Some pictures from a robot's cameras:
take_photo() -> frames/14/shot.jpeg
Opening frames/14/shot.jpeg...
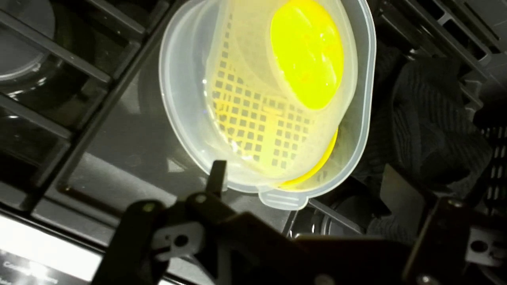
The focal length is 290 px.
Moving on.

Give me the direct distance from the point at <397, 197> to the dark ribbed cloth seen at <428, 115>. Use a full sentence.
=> The distance of the point at <397, 197> from the dark ribbed cloth seen at <428, 115> is about 294 mm.
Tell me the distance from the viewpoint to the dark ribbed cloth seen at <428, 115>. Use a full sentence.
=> In this image, the depth of the dark ribbed cloth seen at <428, 115> is roughly 384 mm.
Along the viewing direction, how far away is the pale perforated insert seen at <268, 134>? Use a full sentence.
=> Seen from the camera, the pale perforated insert seen at <268, 134> lies at a depth of 225 mm.
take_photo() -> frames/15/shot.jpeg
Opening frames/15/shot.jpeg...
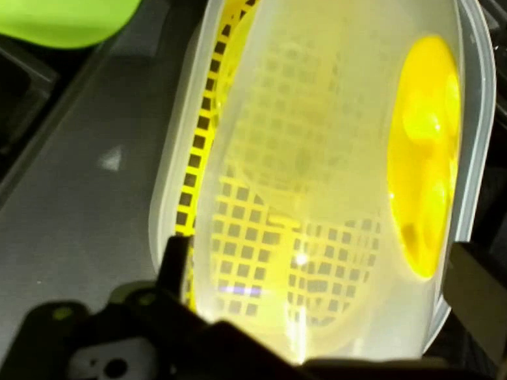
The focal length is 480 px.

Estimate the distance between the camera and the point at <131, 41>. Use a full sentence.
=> From the lens, the point at <131, 41> is about 269 mm away.
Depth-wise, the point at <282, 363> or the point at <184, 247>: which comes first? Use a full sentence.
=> Between the point at <282, 363> and the point at <184, 247>, the one that comes first in depth is the point at <282, 363>.
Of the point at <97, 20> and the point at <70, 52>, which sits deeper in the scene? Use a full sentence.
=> From the camera's viewpoint, the farther of the point at <97, 20> and the point at <70, 52> is the point at <70, 52>.
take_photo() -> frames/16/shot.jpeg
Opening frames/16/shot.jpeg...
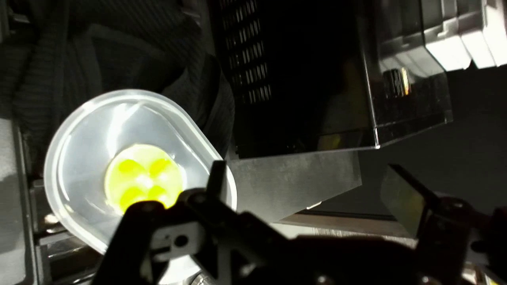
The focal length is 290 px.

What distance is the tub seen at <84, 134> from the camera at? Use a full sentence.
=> The depth of the tub seen at <84, 134> is 331 mm.
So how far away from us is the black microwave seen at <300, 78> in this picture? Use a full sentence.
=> In camera coordinates, the black microwave seen at <300, 78> has a depth of 500 mm.
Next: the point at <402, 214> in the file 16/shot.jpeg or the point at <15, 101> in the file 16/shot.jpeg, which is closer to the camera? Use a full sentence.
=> Comparing the point at <402, 214> in the file 16/shot.jpeg and the point at <15, 101> in the file 16/shot.jpeg, the smaller distance from the camera belongs to the point at <402, 214> in the file 16/shot.jpeg.
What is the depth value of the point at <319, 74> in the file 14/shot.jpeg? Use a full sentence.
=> Looking through the camera, the point at <319, 74> in the file 14/shot.jpeg is about 236 mm away.
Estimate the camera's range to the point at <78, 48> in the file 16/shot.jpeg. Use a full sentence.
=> Along the camera's viewing axis, the point at <78, 48> in the file 16/shot.jpeg is 292 mm out.
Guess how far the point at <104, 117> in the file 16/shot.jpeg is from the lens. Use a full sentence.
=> Looking through the camera, the point at <104, 117> in the file 16/shot.jpeg is about 342 mm away.
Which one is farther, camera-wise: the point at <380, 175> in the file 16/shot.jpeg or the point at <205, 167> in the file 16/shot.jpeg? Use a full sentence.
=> Of the point at <380, 175> in the file 16/shot.jpeg and the point at <205, 167> in the file 16/shot.jpeg, the one sitting further away is the point at <380, 175> in the file 16/shot.jpeg.
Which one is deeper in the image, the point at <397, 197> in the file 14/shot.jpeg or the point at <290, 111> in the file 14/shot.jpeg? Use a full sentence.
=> Comparing how far the point at <290, 111> in the file 14/shot.jpeg and the point at <397, 197> in the file 14/shot.jpeg are from the camera, the farther is the point at <290, 111> in the file 14/shot.jpeg.
